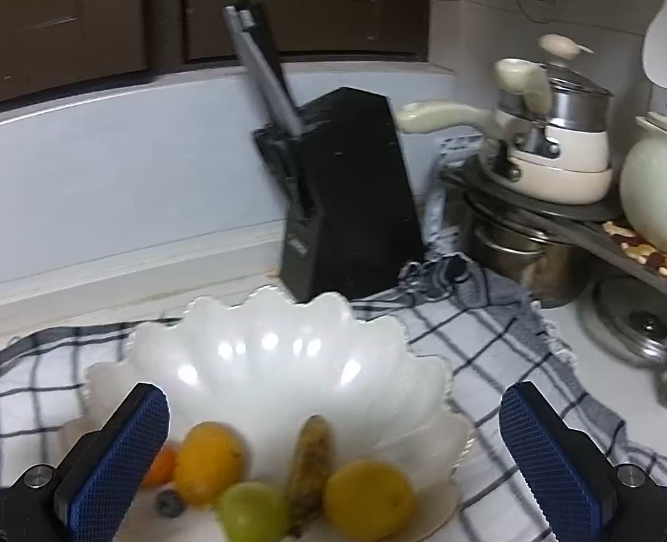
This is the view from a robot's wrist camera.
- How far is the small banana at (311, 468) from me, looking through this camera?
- The camera is 27.2 centimetres from the small banana at (311, 468).
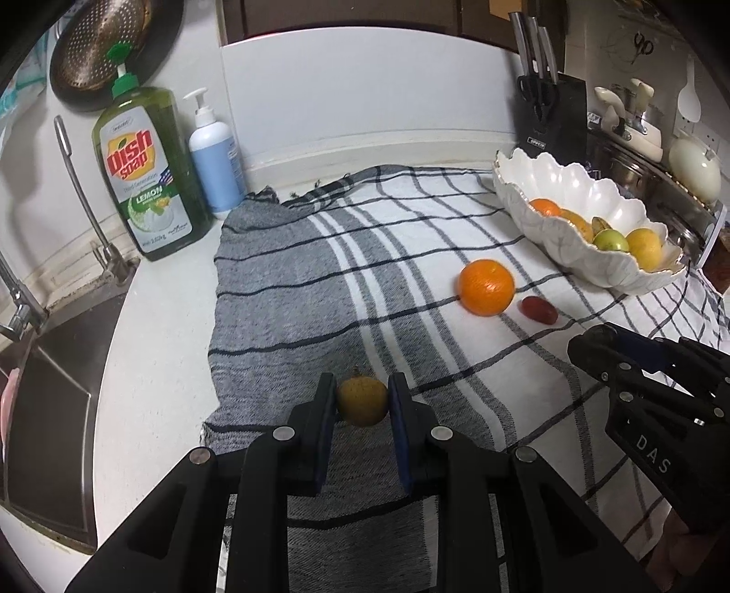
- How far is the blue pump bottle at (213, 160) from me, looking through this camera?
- The camera is 27.5 centimetres from the blue pump bottle at (213, 160).
